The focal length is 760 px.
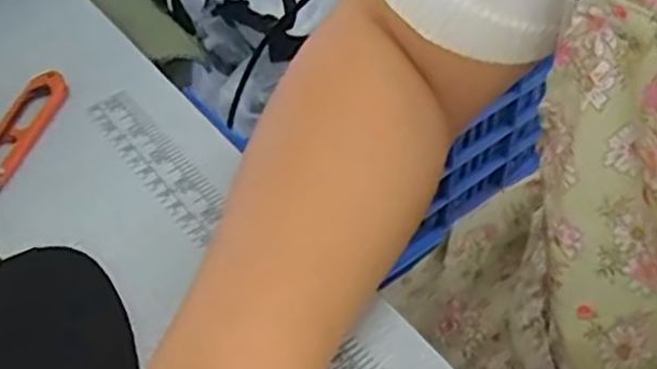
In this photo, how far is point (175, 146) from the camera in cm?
40.7

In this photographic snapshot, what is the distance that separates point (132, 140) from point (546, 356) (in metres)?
0.266

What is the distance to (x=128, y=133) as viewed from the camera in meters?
0.413

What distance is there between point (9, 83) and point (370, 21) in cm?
24.7

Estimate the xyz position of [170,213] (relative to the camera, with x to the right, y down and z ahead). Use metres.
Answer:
(-0.078, 0.014, 0.376)

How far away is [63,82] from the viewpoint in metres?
0.425

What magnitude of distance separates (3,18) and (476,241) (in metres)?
0.340

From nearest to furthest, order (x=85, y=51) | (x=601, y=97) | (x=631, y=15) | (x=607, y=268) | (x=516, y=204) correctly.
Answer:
(x=631, y=15)
(x=601, y=97)
(x=607, y=268)
(x=85, y=51)
(x=516, y=204)

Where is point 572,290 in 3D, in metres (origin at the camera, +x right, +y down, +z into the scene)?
(0.105, 0.046, 0.326)

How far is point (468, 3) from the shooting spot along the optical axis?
0.305 meters

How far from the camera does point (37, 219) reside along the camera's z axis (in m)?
0.371

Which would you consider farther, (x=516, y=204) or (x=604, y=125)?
(x=516, y=204)

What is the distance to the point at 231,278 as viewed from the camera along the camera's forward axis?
0.283 m

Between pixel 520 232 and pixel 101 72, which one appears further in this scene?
pixel 520 232

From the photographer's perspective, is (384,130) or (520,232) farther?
(520,232)

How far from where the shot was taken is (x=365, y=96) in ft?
1.050

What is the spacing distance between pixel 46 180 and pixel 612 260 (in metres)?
0.274

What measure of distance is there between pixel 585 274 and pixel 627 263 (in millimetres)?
17

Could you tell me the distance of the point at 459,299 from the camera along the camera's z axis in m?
0.508

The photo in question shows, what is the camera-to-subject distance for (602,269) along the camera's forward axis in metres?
0.316

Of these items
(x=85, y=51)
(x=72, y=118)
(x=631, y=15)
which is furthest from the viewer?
(x=85, y=51)

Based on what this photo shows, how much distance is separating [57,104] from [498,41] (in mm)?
244

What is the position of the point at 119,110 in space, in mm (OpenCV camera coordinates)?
(-116, -41, 424)
